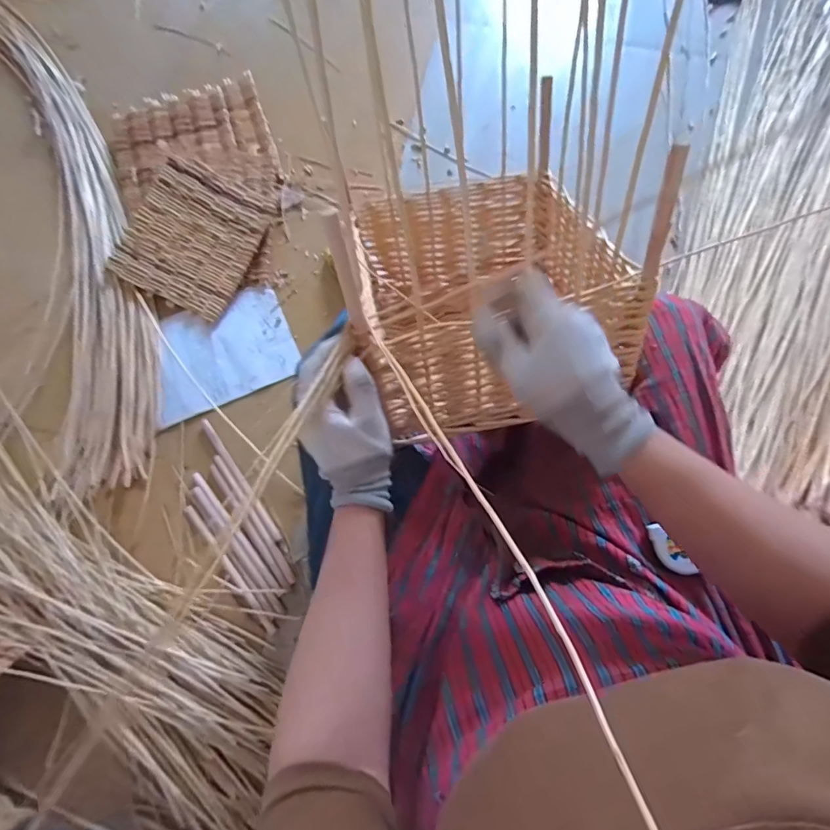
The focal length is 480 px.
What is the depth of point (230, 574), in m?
0.84
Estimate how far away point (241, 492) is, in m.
0.88
